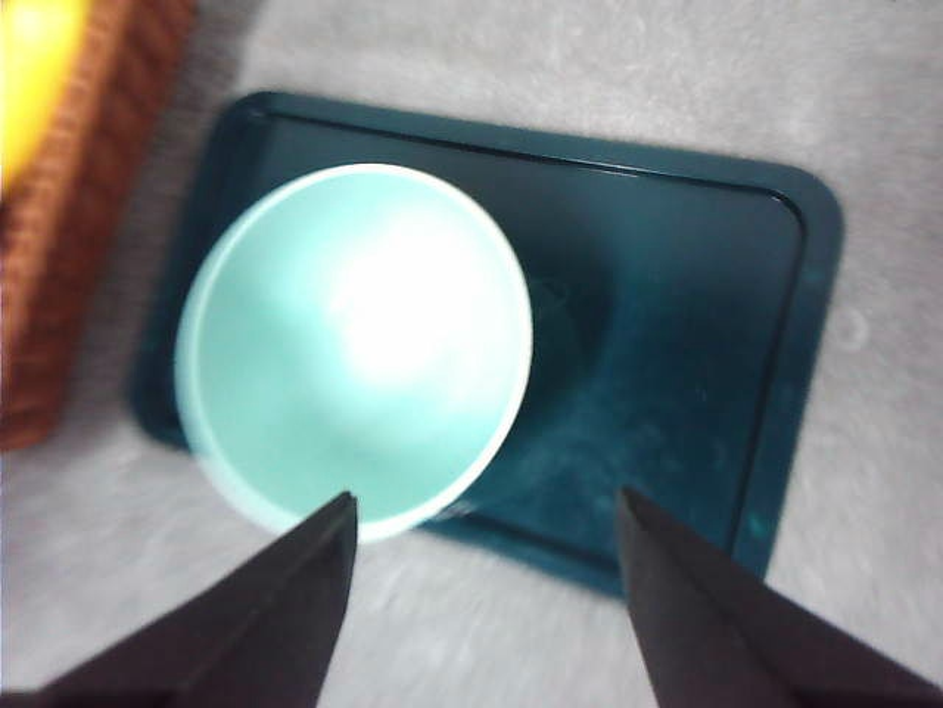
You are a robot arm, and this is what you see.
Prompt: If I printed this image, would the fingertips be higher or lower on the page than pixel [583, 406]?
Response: Lower.

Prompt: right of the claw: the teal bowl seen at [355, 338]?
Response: No.

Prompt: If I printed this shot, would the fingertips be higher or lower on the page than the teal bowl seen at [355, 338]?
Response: Lower.

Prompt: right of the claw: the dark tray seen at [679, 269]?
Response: Yes.

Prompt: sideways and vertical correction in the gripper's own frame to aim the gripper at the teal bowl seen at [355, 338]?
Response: 5 cm to the left, 2 cm down.

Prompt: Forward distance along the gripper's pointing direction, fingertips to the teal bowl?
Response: 15 cm.

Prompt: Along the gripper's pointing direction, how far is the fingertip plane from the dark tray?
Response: 14 cm.

